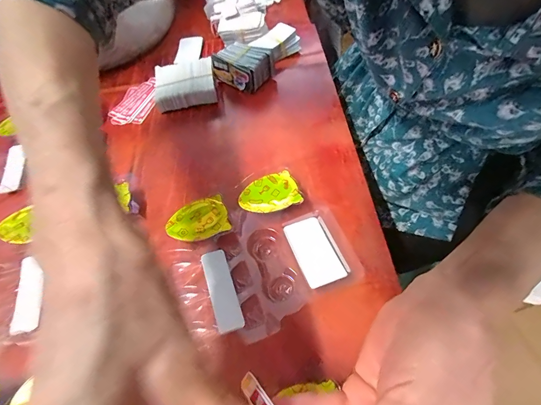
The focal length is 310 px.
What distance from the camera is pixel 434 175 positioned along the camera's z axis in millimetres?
332

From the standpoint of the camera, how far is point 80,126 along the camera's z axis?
13.6cm

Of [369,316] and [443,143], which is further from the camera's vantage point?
[443,143]

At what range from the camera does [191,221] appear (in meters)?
0.26

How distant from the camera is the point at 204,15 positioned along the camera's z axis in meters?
0.46

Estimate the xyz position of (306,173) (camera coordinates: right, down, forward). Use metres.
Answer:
(0.035, -0.028, 0.295)

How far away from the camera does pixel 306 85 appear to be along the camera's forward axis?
374 millimetres

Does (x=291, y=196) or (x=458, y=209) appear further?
(x=458, y=209)

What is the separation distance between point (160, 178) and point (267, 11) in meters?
0.31

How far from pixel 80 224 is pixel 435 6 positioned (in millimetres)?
220

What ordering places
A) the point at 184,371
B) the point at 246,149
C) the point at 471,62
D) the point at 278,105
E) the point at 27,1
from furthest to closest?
the point at 278,105
the point at 246,149
the point at 471,62
the point at 27,1
the point at 184,371

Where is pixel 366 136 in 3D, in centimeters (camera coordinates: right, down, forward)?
(11.4, -7.9, 36.7)

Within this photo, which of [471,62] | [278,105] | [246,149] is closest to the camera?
[471,62]

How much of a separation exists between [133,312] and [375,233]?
0.661 ft

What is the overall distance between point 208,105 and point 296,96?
10.5 cm

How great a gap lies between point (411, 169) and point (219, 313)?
0.26 m

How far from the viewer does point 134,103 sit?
37.6cm

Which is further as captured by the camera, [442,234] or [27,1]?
[442,234]

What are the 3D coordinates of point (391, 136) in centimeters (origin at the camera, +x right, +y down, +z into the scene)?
(13.7, -7.5, 34.6)

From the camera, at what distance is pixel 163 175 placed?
0.32 metres

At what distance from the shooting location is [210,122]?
0.35 meters

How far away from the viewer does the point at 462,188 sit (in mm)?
329

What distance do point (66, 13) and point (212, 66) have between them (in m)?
0.21
